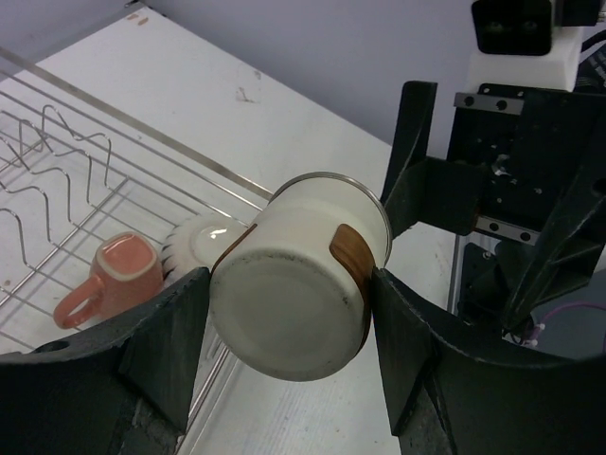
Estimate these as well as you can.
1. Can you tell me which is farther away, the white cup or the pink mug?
the pink mug
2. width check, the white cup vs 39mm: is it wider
yep
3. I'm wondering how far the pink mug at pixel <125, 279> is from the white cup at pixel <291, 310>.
213mm
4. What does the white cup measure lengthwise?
102mm
